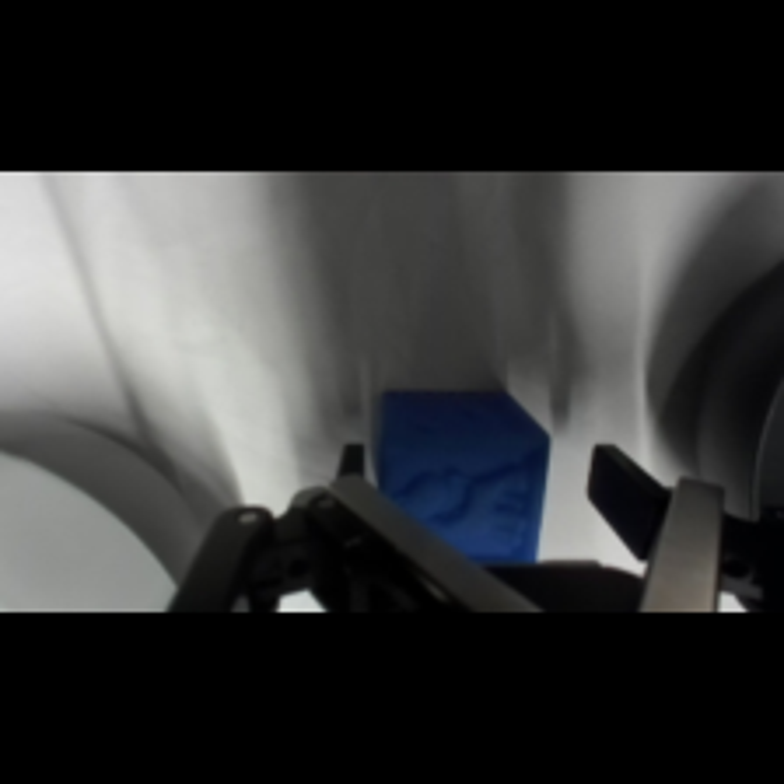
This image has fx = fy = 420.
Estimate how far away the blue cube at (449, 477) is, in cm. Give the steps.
Physical size ≈ 5.5 cm
Edges: (379, 477), (544, 477)
Apparent size = 544 - 379 = 165 px
Distance = focal length * physical size / apparent size = 420 * 5.5 / 165 = 14.0 cm
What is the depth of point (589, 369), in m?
0.179
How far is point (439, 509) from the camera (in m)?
0.144
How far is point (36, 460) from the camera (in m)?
0.125
